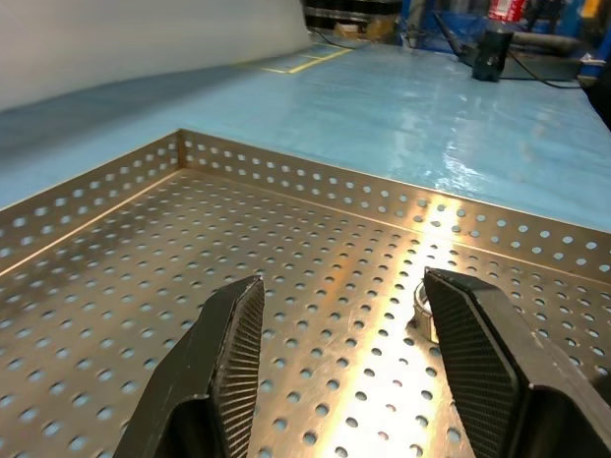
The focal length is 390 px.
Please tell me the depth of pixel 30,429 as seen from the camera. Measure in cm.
17.1 cm
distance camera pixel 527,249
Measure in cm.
28.8 cm
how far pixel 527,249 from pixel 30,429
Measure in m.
0.323 m
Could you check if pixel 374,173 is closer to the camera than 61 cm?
yes
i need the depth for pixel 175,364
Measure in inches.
2.7 in
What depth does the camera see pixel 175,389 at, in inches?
2.5 in
